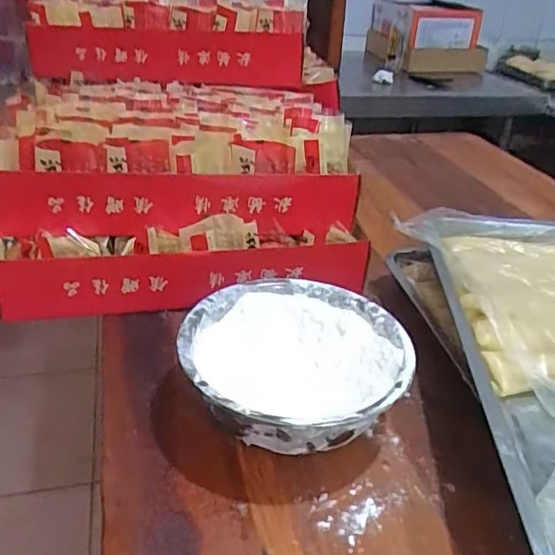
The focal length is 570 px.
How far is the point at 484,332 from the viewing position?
589mm

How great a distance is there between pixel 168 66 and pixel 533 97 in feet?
3.821

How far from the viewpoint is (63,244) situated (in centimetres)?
73.4

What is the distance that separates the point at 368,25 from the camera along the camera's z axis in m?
2.204

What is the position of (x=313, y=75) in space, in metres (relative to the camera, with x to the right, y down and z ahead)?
(0.063, -0.358, 1.005)

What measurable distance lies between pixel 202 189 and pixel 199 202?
0.018 meters

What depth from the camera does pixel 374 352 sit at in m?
0.582

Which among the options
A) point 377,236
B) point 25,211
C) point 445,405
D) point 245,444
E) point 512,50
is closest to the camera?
point 245,444

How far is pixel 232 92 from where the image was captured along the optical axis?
0.930 metres

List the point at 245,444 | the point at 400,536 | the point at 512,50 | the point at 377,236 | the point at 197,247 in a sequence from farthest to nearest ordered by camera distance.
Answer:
the point at 512,50
the point at 377,236
the point at 197,247
the point at 245,444
the point at 400,536

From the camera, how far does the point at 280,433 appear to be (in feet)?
1.607

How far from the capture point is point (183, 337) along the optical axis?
0.553m

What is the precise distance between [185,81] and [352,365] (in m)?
0.624

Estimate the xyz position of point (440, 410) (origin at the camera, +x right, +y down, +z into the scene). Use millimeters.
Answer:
(177, 144, 618)

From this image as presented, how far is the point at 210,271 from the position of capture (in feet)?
2.332

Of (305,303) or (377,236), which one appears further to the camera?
(377,236)

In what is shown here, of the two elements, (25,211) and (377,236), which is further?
(377,236)

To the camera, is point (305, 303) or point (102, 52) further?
point (102, 52)

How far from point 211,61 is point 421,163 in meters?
0.522

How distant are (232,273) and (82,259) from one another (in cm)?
20.5

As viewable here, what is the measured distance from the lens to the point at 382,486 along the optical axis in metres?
0.511

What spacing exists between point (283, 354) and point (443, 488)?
7.78 inches

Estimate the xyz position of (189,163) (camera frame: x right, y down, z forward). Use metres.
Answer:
(-0.107, -0.139, 0.690)
